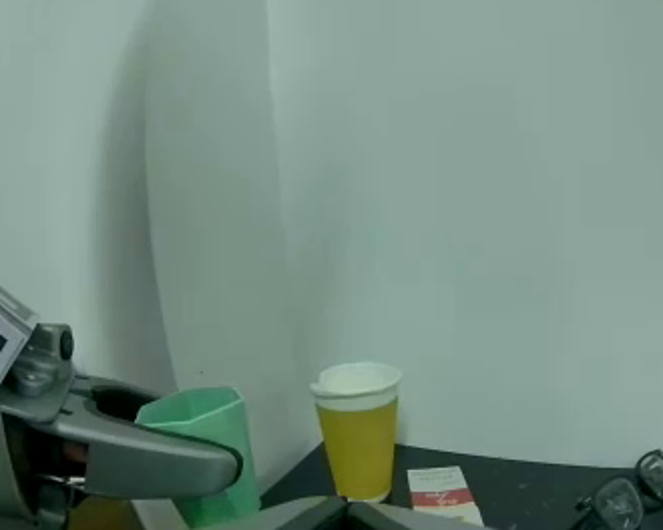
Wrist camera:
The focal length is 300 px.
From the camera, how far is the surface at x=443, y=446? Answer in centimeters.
31.9 cm.

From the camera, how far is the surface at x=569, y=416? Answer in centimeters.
25.4 cm.

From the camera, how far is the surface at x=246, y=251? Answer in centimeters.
38.4 cm.

